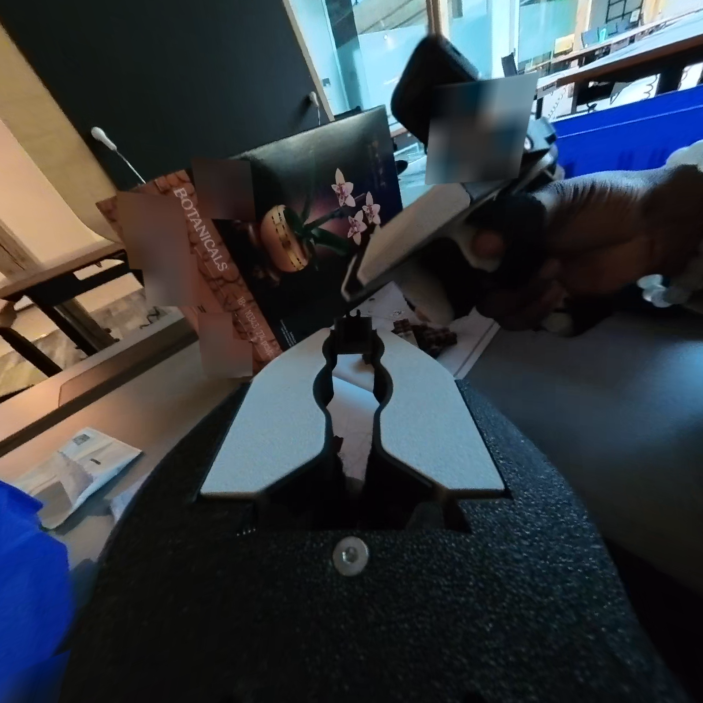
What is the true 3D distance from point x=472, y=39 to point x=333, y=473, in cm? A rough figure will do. 608 cm
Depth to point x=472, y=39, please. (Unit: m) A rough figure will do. 4.06 m
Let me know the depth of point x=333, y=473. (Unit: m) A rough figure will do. 0.20 m
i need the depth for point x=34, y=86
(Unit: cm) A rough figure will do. 26 cm
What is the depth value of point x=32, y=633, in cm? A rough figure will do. 14 cm
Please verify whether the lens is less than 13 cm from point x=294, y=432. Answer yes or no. Yes
